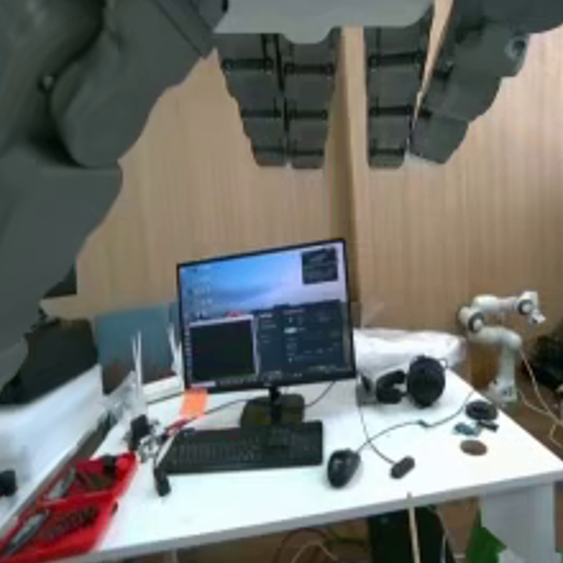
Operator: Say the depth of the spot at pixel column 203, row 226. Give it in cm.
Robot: about 271.4 cm
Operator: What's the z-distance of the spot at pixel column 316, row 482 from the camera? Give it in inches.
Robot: about 32.1 in
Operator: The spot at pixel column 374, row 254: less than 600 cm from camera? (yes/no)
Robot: yes
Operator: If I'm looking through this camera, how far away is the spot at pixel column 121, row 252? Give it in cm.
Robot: about 271.9 cm
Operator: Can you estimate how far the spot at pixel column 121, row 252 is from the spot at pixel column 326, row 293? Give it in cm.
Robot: about 215.5 cm
